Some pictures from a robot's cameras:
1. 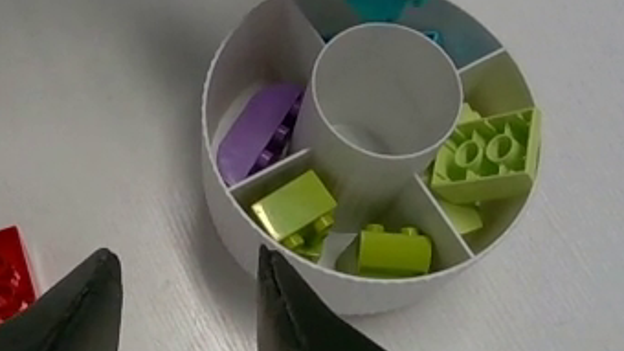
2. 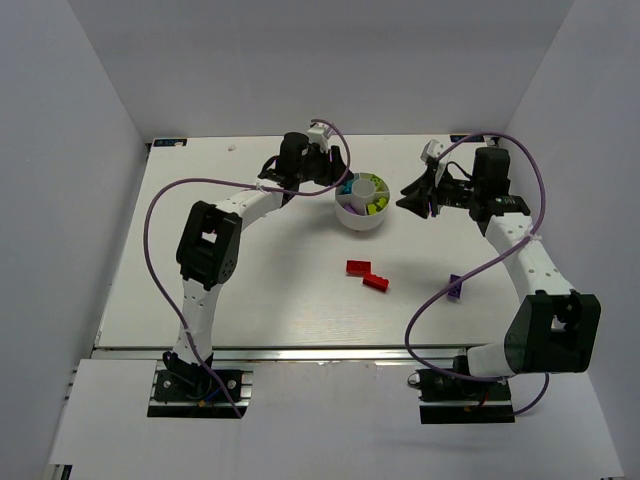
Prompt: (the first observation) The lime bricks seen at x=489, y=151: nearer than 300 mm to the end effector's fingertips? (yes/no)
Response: yes

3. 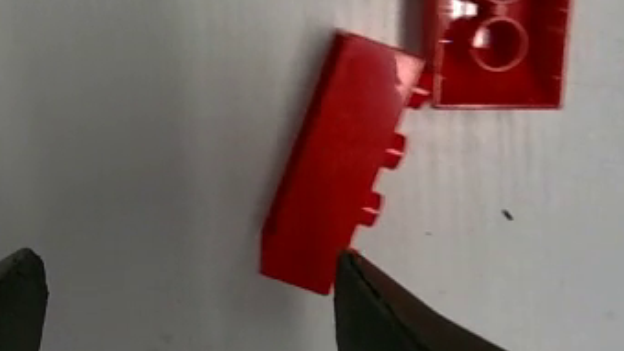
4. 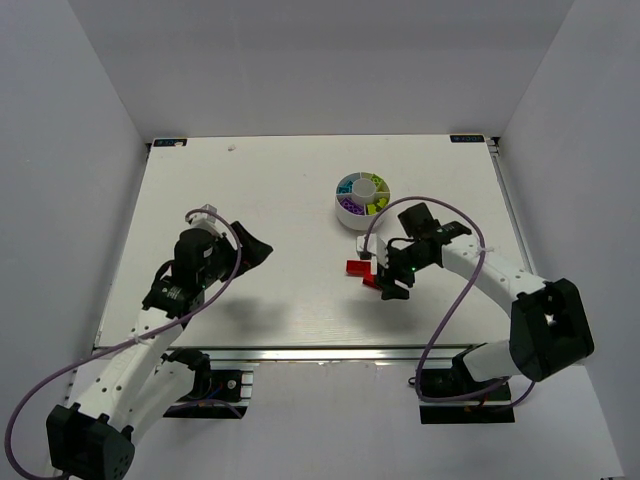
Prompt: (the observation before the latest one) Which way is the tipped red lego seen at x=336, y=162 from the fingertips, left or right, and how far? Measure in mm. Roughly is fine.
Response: 35 mm to the right

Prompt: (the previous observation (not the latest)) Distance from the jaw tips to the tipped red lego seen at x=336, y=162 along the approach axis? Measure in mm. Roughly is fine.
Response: 33 mm

